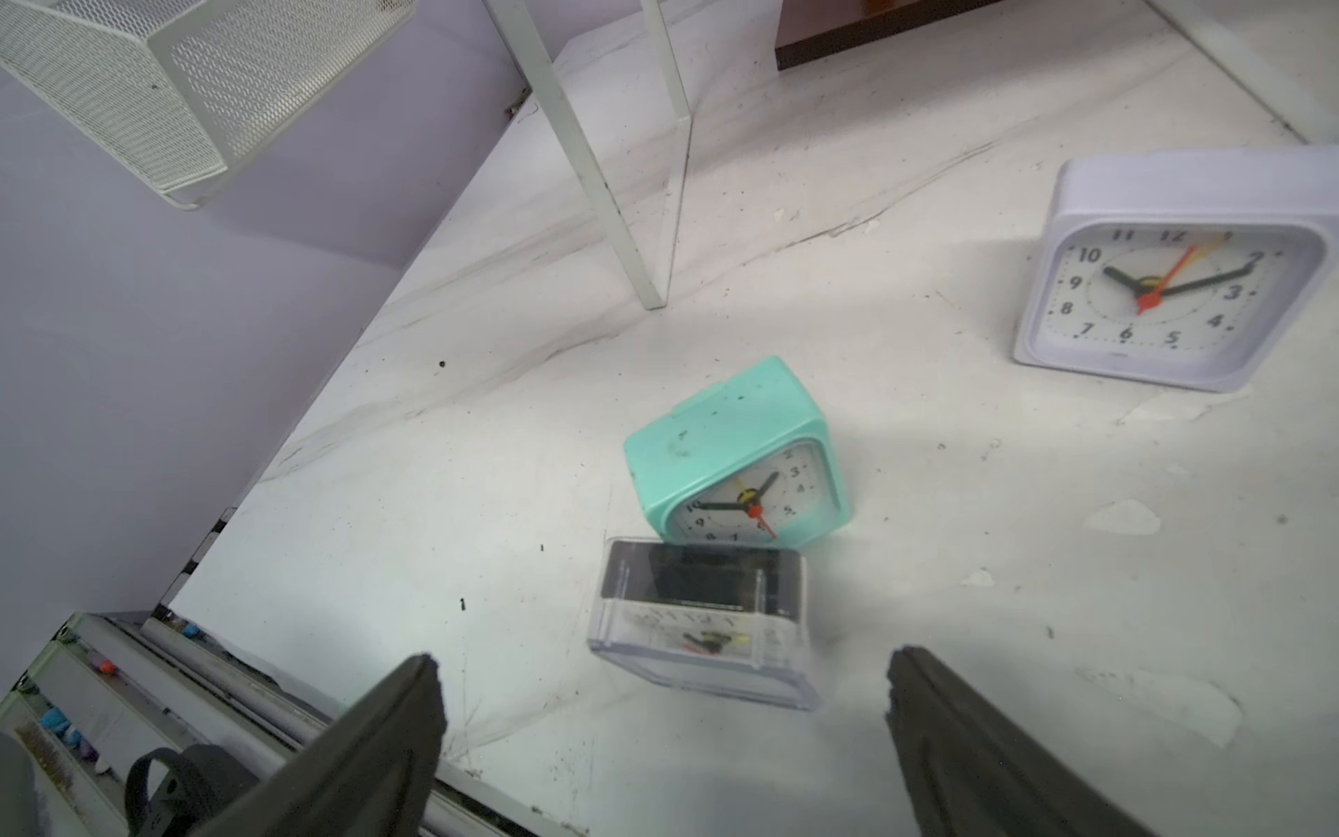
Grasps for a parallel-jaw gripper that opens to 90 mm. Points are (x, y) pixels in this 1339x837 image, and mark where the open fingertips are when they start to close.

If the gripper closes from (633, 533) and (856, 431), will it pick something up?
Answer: Yes

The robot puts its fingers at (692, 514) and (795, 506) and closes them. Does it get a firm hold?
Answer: No

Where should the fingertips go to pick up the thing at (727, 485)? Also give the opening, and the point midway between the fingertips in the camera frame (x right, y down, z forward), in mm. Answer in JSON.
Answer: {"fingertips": [[633, 524], [846, 561]], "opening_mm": 73, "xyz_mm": [22, 41, 155]}

